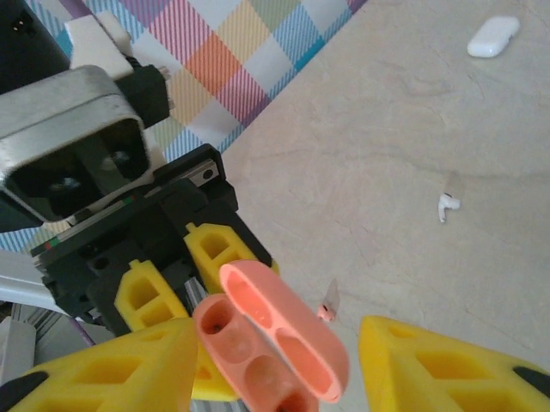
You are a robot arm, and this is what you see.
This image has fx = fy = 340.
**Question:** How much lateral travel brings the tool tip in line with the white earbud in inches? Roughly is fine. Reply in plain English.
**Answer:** 8 inches right, more or less.

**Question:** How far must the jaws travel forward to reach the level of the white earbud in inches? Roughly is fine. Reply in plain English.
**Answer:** Still 11 inches.

